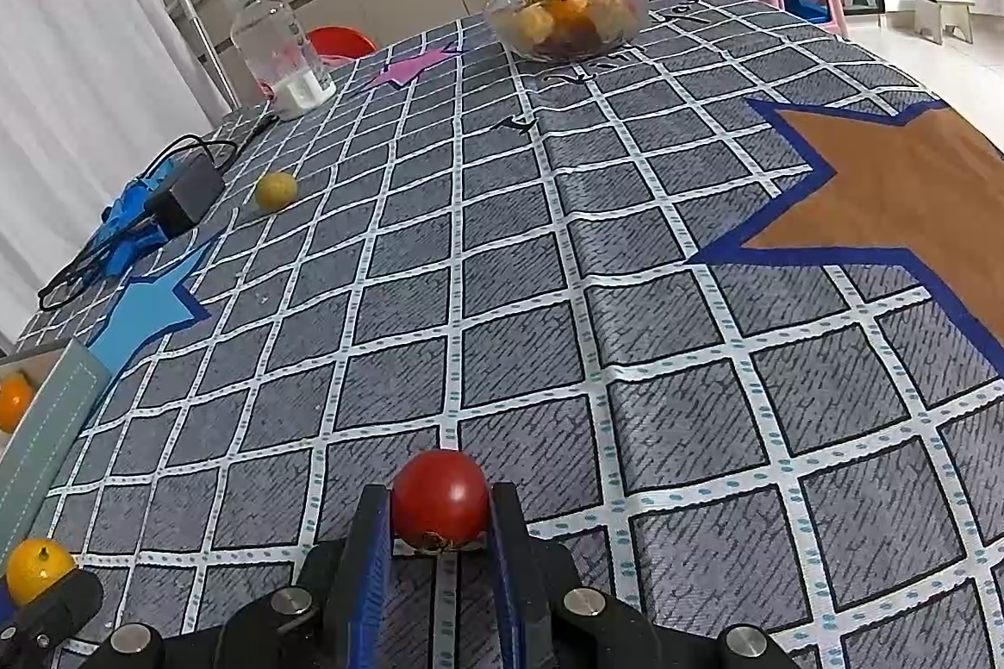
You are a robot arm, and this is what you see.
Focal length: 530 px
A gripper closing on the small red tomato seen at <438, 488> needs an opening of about 2.1 centimeters.
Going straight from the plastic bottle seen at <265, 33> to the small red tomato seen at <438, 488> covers 50.2 centimeters.
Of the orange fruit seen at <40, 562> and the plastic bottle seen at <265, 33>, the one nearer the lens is the orange fruit.
